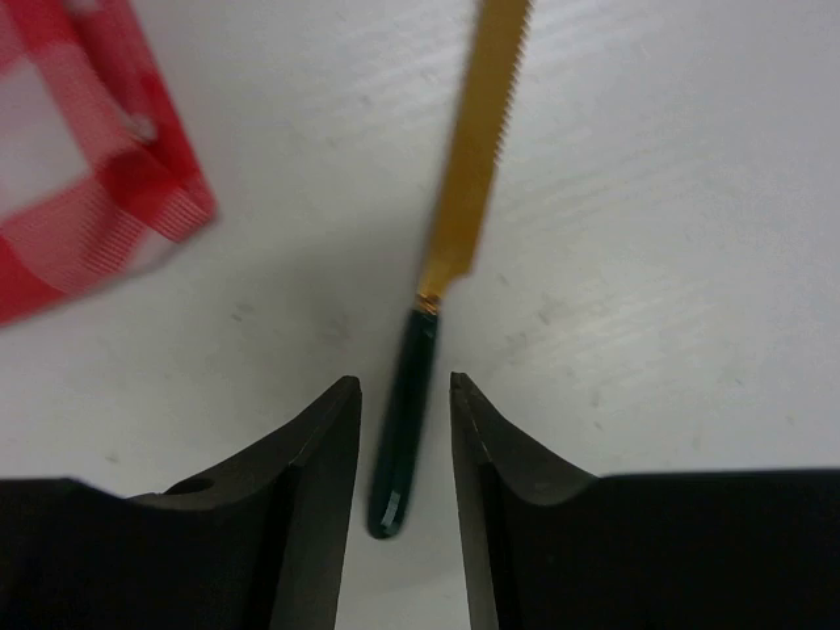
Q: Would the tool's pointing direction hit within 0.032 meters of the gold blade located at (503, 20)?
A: no
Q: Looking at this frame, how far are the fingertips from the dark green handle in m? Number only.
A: 0.016
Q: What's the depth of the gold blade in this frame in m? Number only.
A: 0.139
